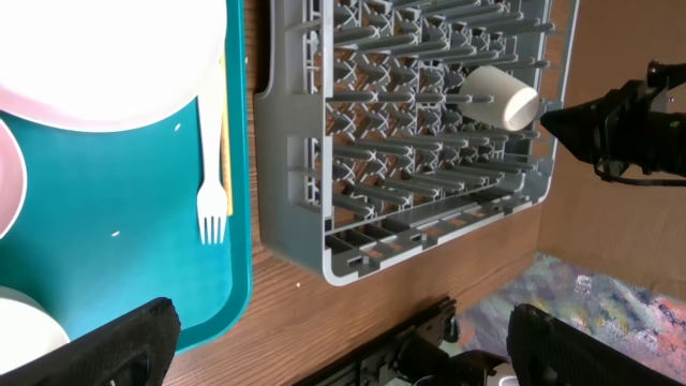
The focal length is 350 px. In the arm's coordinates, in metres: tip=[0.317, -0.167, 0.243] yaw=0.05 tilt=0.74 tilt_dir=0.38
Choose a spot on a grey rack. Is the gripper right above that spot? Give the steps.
Grey rack: pixel (389, 176)
Going straight down, the gripper lands at: (142, 179)
Gap right in the image ≈ 0.279 m
Gap up in the image ≈ -0.028 m
Image right, in the arm's axes = (cos(yaw), sin(yaw)) = (cos(0.05), sin(0.05)) = (0.999, 0.050)
Image up, in the arm's axes = (-sin(yaw), cos(yaw)) = (-0.050, 0.999)
Move = gap right × image right + gap up × image up = 0.279 × (0.999, 0.050) + (-0.028) × (-0.050, 0.999) = (0.280, -0.014) m
New position = tip + move = (0.317, -0.167) + (0.280, -0.014) = (0.597, -0.181) m
Length of the move = √(0.280² + (-0.014)²) = 0.280 m
Lined up (within 0.02 m)? 0.280 ≥ 0.02, so no
